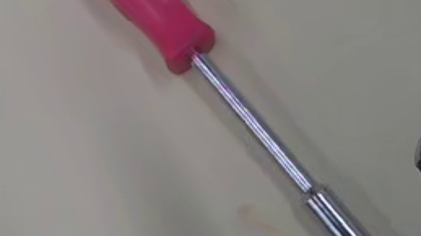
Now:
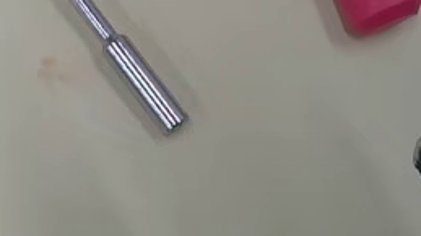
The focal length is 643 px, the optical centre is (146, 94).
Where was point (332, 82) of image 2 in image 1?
out of view
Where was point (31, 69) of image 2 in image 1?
[225, 221]
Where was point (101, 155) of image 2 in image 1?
out of view
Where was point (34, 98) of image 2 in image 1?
out of view
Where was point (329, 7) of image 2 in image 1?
out of view
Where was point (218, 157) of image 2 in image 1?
out of view
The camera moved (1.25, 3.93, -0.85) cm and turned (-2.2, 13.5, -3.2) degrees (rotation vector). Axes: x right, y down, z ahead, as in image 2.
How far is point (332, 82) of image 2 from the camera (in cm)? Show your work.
In image 1: out of view, so can't triangulate
Estimated depth ≈ 20.5 cm
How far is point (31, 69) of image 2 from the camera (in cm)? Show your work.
In image 1: (225, 221)
Lens distortion: small
With the camera's turn undone = (225, 221) rotated by (2.2, -13.5, 3.2) degrees = (66, 195)
Shift in y = 195 - 69 = 126 px
Pixels from centre = 195 - 94 = 101 px
Depth = (focal length · move down - pixels from centre · move ahead) / shift = (643 · 3.93 - 101 · (-0.85)) / 126 = (2526.99 - (-85.85)) / 126 = 2612.84 / 126 = 20.7 cm
